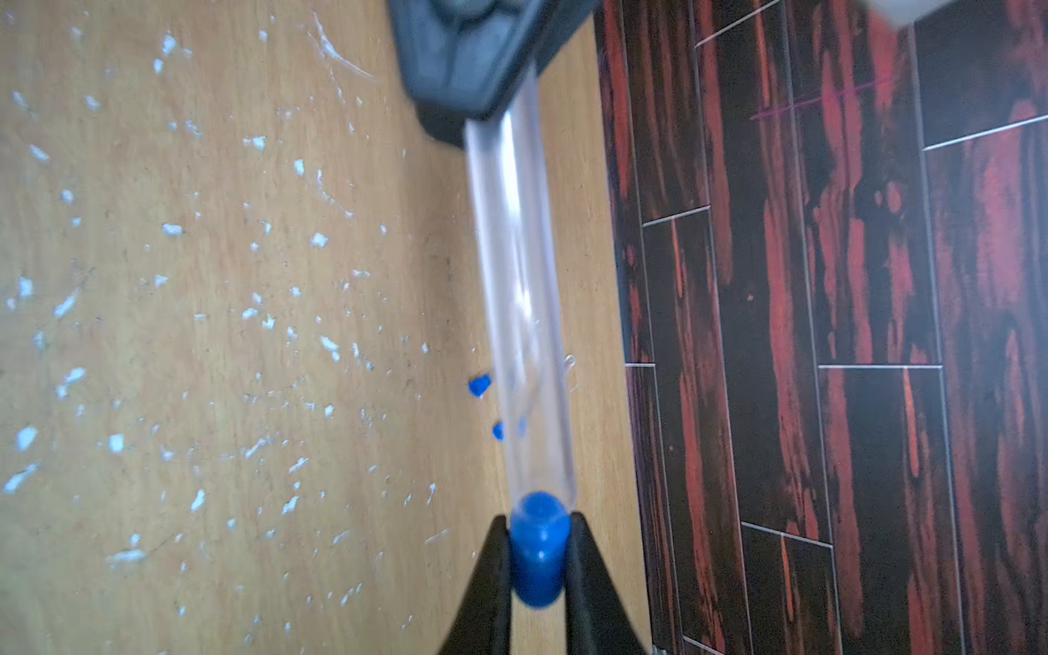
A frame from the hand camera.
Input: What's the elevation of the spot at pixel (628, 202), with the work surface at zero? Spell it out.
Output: Three centimetres
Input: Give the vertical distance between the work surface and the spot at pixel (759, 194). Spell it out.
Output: Twenty-two centimetres
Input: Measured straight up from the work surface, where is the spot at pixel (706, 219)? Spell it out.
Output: Fifteen centimetres
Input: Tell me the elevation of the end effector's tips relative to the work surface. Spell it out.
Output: Twenty-three centimetres
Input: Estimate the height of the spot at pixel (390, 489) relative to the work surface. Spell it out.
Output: Zero centimetres
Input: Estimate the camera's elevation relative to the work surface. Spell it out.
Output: Thirty centimetres
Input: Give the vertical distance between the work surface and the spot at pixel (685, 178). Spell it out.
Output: Thirteen centimetres
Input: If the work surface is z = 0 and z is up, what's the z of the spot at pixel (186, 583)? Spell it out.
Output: Zero centimetres
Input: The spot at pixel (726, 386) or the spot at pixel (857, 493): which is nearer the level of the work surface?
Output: The spot at pixel (726, 386)
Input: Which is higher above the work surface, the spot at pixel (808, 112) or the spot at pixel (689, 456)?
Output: The spot at pixel (808, 112)
